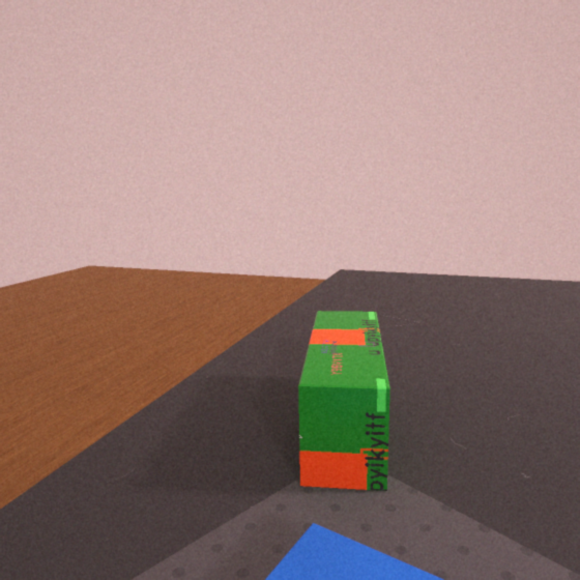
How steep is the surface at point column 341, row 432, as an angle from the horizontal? 90°.
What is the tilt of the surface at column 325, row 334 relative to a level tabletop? 0°.
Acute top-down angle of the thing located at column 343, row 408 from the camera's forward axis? 7°.
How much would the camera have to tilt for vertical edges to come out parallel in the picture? 14°.
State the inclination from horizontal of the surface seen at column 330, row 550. 0°.
